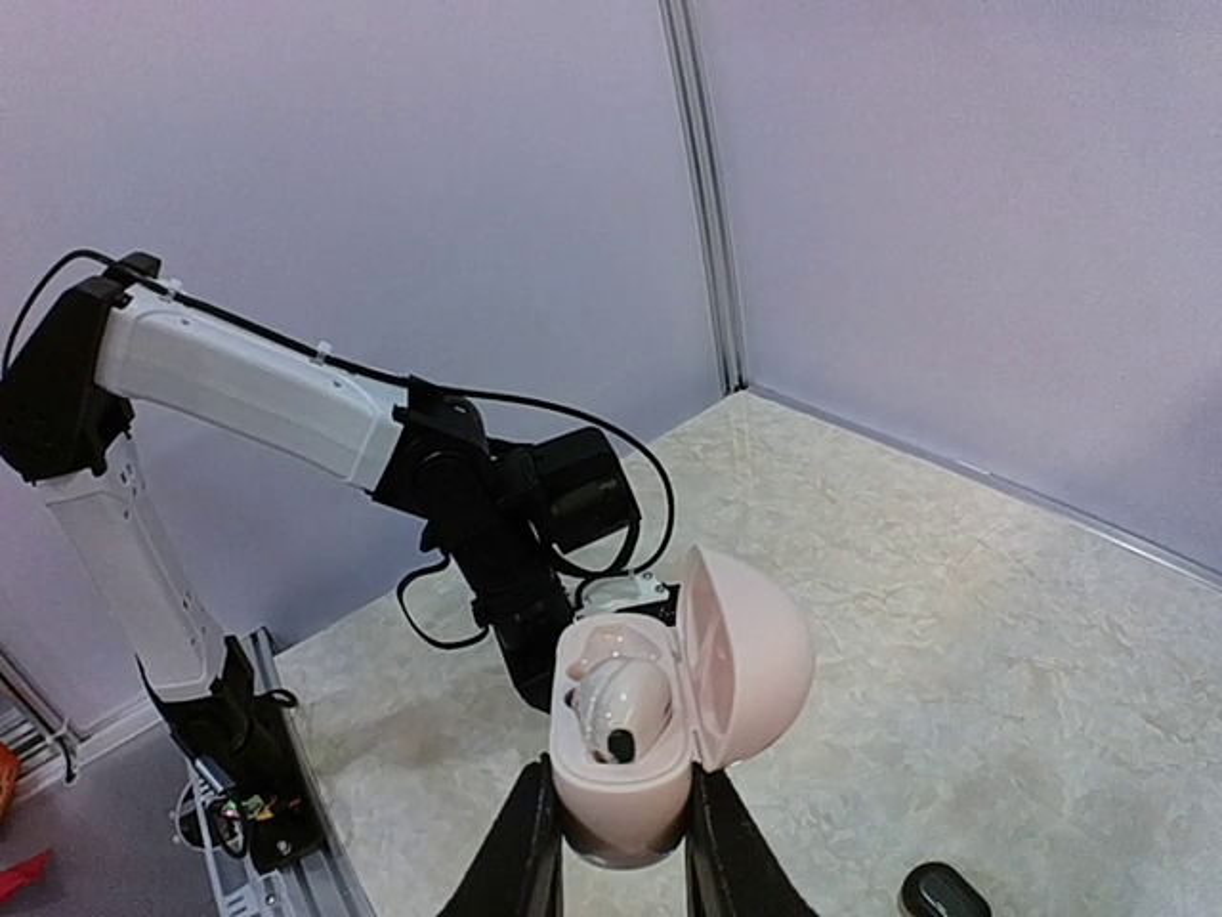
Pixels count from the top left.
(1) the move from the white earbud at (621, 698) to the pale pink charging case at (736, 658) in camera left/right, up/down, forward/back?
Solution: right by 14mm, then up by 7mm, then back by 4mm
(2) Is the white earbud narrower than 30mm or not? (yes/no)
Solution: yes
